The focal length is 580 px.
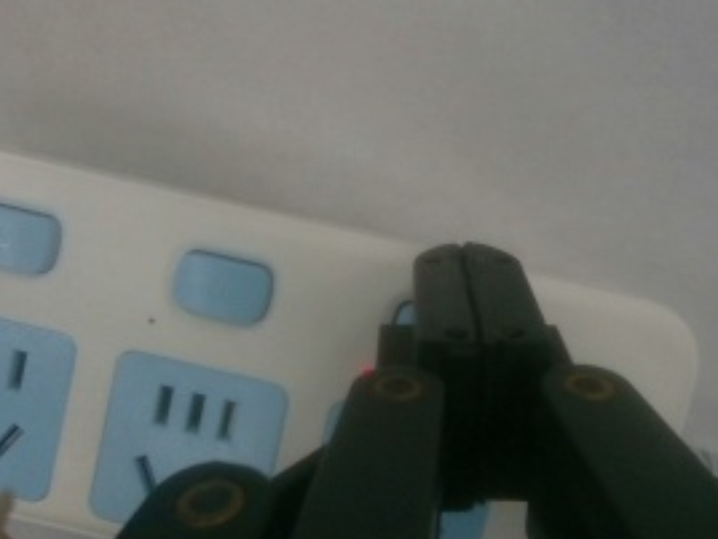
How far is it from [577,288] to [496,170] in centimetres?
3.9

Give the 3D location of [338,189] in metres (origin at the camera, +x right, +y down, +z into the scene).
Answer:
(-0.004, -0.019, 0.139)

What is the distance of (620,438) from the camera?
6.0cm

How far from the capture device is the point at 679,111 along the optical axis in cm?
12.8

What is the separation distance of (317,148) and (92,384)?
69 millimetres

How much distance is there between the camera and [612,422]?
0.063m

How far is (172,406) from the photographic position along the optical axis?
115 mm

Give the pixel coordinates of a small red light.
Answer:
[363, 368]

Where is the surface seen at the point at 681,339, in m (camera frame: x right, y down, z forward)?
(0.061, 0.013, 0.106)

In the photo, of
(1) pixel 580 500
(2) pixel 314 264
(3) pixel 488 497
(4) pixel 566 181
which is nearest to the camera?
(1) pixel 580 500

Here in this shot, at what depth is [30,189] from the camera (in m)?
0.117

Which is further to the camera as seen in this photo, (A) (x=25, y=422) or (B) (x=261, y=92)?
(B) (x=261, y=92)

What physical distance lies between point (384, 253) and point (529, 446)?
1.88 inches

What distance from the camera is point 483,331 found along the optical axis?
7.8 centimetres

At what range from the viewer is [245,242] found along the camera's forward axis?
0.371 ft

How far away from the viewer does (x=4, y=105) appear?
145 millimetres

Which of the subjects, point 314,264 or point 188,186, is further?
point 188,186

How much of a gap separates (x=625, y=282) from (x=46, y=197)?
0.125 meters
